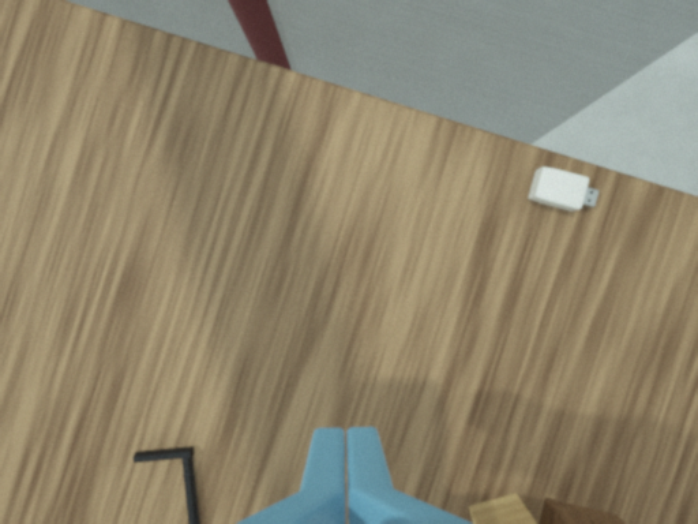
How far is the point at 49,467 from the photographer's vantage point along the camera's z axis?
18.2 centimetres

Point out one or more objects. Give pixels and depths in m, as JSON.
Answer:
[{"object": "plug", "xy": [562, 190], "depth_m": 0.168}, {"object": "hex key", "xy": [187, 472], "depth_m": 0.176}]

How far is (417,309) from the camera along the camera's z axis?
178 millimetres

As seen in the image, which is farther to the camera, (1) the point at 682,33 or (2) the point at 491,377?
(1) the point at 682,33

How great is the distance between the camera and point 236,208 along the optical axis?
0.180m

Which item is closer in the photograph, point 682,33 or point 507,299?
point 507,299

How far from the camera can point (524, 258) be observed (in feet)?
0.579

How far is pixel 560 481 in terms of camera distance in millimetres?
176

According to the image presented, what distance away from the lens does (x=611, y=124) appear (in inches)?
38.22

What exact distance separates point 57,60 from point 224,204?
106 millimetres

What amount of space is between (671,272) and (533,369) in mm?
77

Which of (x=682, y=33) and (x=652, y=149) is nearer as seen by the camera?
(x=682, y=33)

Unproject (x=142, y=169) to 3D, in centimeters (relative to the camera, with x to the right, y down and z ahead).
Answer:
(-9.8, -4.4, 18.1)

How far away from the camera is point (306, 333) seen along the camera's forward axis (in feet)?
0.588

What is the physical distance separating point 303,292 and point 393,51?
0.418 m

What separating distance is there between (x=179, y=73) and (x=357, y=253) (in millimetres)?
120

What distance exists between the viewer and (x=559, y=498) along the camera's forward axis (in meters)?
0.176

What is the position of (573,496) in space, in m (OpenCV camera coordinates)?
(0.104, 0.109, 0.176)
